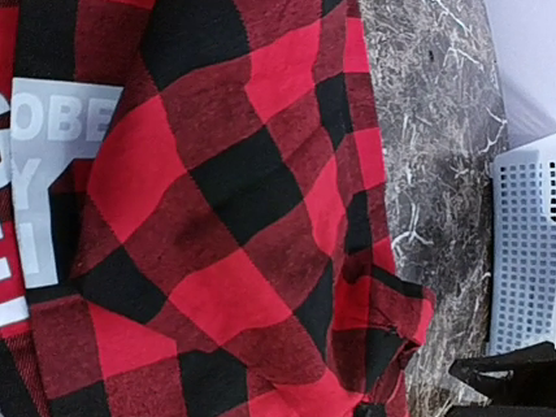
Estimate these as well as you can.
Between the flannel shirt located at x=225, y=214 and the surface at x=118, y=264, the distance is 0.046 m.
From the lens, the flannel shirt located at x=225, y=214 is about 0.172 m away.
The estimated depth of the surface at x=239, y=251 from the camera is 0.173 m.
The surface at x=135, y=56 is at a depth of 0.141 m.
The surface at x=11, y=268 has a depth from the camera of 0.128 m.
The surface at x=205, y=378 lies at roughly 0.192 m from the camera.
